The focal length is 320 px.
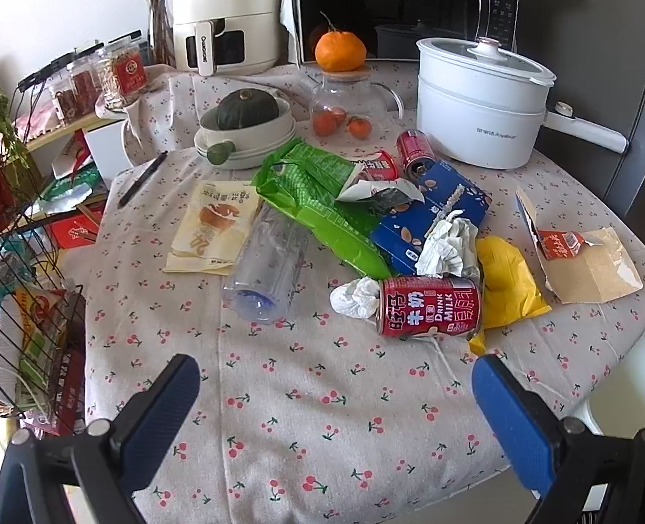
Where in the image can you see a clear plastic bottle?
(266, 267)

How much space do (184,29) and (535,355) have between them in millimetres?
792

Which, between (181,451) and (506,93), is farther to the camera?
(506,93)

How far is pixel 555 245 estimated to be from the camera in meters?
0.338

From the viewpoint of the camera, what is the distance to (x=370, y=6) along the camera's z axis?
1.449 ft

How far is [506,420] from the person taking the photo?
0.252 feet

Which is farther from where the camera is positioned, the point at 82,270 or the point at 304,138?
the point at 82,270

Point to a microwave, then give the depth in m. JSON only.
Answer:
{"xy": [401, 4], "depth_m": 0.440}

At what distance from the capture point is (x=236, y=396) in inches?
9.54

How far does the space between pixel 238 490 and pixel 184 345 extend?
13.7 cm

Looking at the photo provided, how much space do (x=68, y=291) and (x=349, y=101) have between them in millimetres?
572

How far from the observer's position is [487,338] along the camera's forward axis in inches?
10.57

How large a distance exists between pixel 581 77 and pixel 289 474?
2.853ft

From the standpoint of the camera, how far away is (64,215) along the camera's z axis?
28.96 inches

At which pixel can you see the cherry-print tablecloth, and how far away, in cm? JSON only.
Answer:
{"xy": [306, 409], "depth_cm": 23.2}

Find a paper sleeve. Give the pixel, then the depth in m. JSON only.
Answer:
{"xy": [211, 235], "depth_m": 0.370}

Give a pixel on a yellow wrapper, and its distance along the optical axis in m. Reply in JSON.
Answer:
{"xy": [506, 278], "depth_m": 0.272}

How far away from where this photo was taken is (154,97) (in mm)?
546

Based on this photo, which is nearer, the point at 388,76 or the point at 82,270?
the point at 388,76

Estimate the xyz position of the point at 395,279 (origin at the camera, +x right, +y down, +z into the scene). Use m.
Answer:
(0.060, 0.015, 0.264)

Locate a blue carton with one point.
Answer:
(432, 214)

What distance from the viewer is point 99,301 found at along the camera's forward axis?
0.305 meters

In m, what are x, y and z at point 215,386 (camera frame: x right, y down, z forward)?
(-0.090, 0.103, 0.245)
